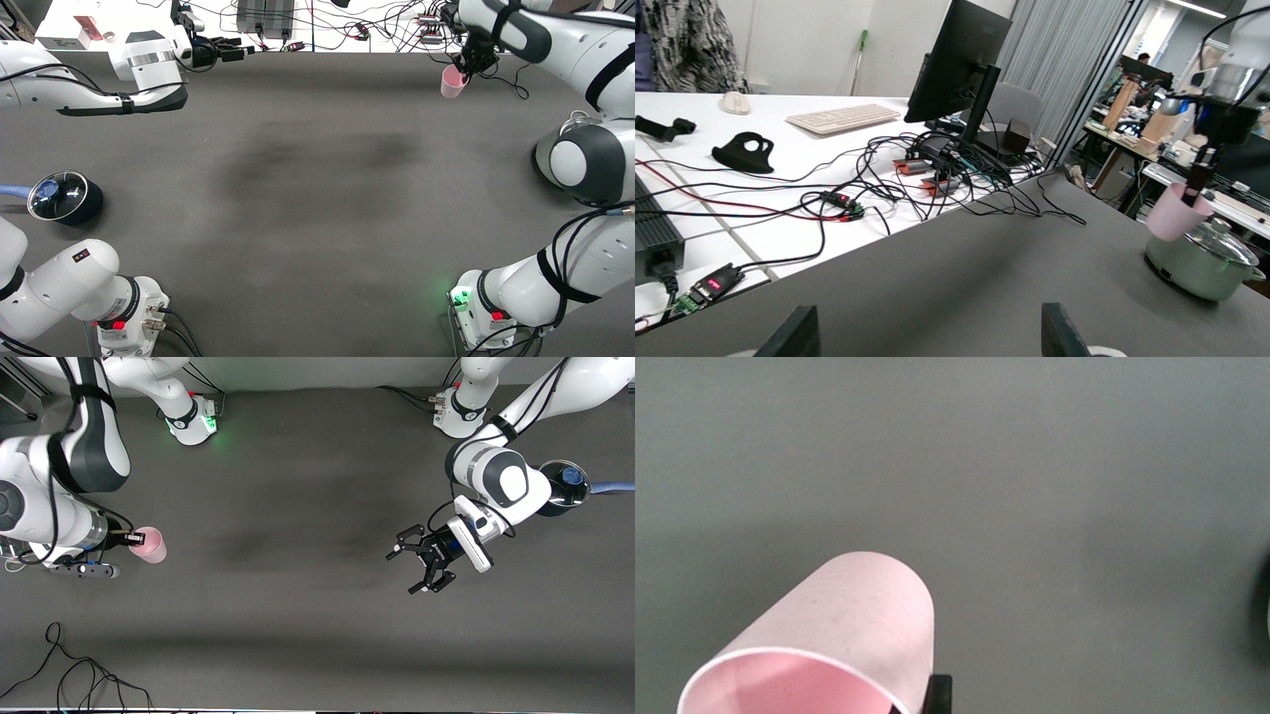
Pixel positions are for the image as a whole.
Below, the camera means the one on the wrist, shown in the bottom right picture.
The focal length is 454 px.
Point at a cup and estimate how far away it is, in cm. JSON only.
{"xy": [838, 629], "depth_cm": 12.3}
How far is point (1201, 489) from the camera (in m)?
0.450
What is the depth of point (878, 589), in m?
0.153
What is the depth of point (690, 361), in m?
0.368
